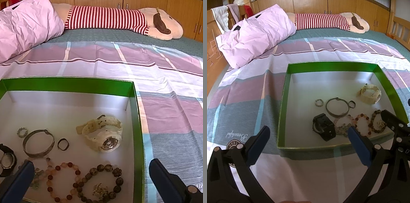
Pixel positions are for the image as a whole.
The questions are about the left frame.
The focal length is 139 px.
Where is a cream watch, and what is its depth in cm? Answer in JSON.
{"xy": [102, 136], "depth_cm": 19.4}
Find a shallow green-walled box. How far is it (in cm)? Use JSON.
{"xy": [67, 84], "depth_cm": 24.2}
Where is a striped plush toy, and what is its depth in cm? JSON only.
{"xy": [117, 20], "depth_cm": 69.4}
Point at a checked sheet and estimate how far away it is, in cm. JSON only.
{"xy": [195, 109], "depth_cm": 27.8}
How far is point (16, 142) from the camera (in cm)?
22.8
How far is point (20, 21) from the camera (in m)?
0.45
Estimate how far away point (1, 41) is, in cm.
41.4
